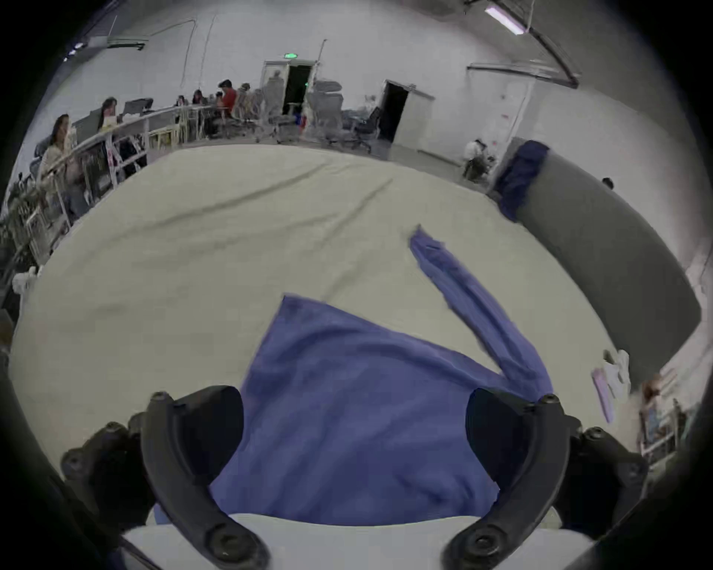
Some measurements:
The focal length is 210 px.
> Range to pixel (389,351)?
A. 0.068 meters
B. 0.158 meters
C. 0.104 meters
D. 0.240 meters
D
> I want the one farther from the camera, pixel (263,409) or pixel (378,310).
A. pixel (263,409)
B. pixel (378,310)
B
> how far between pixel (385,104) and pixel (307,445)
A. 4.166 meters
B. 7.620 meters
B
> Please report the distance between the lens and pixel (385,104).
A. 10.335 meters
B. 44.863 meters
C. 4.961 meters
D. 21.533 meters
C
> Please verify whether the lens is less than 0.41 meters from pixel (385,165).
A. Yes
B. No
B
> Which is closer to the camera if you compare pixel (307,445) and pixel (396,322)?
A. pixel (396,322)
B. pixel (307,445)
B
